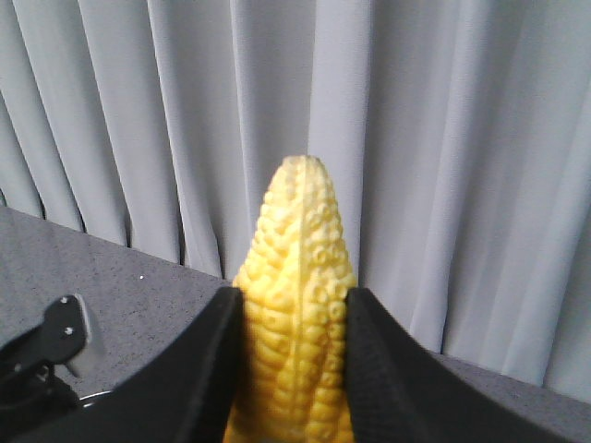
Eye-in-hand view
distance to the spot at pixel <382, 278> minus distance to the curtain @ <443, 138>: 177 mm
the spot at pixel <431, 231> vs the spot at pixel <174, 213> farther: the spot at pixel <174, 213>
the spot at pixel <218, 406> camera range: 66 mm
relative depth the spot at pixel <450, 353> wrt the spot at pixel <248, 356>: 555 mm
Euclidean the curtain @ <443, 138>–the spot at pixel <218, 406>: 467 mm
